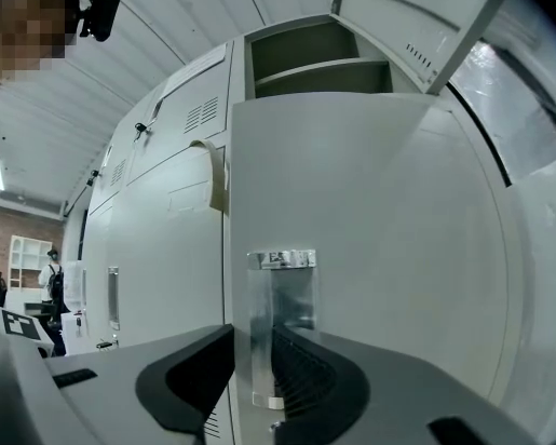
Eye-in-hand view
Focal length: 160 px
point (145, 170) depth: 0.24m.
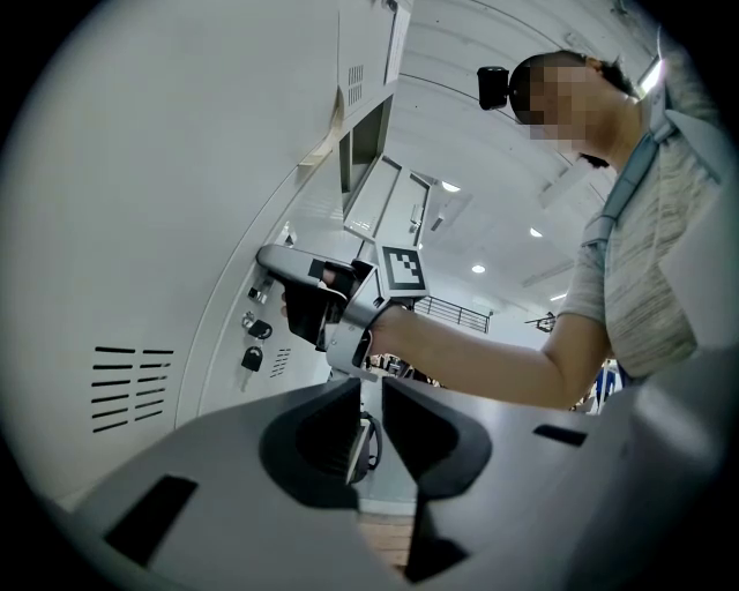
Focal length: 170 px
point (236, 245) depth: 0.13m.
